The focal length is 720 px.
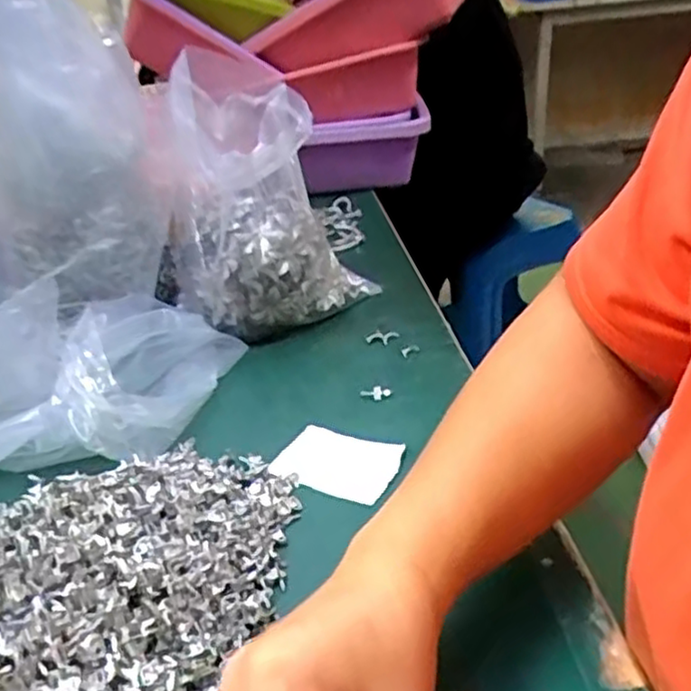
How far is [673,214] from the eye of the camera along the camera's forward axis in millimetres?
260

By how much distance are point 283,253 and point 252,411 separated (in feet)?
0.416

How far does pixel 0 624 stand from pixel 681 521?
257 millimetres

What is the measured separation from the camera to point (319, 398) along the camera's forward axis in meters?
0.520

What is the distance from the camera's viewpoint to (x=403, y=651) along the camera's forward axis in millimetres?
252

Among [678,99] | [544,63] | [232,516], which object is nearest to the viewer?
[678,99]

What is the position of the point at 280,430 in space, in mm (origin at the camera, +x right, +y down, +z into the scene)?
(-44, 58, 486)

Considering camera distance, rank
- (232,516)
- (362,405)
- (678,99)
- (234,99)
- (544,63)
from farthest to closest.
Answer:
(544,63), (234,99), (362,405), (232,516), (678,99)

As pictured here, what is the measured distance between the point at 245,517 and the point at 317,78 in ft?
1.732

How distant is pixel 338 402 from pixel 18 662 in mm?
279

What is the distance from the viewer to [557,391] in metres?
0.321

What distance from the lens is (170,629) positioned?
0.320 metres

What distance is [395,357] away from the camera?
561 millimetres

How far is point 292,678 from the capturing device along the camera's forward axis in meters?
0.227

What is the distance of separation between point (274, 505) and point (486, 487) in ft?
0.522

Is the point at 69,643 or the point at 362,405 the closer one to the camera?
the point at 69,643

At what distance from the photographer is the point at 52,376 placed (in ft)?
1.814

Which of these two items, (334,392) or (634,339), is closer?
(634,339)

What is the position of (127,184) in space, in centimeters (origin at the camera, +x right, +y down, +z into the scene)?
(-17.7, -13.0, 58.3)

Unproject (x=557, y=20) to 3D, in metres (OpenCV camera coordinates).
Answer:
(0.654, -1.003, 2.212)

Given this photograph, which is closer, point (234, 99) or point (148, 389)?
point (148, 389)

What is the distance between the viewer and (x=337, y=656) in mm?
237

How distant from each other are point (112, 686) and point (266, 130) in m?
0.378
